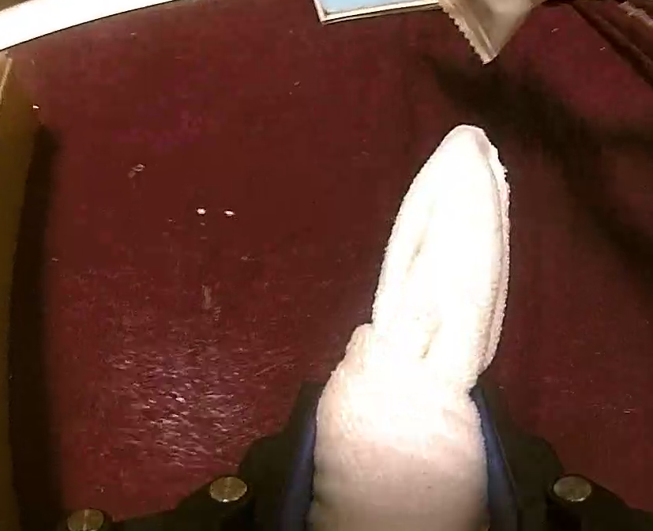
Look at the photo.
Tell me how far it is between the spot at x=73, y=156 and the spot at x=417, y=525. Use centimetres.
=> Just about 16 cm.
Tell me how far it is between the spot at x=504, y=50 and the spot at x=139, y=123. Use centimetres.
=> Just about 16 cm.
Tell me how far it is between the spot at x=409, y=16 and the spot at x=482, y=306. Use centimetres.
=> Just about 16 cm.
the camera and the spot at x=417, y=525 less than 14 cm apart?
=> yes
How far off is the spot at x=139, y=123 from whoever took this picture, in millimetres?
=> 162 mm, roughly.
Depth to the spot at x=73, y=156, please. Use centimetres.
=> About 15 cm.
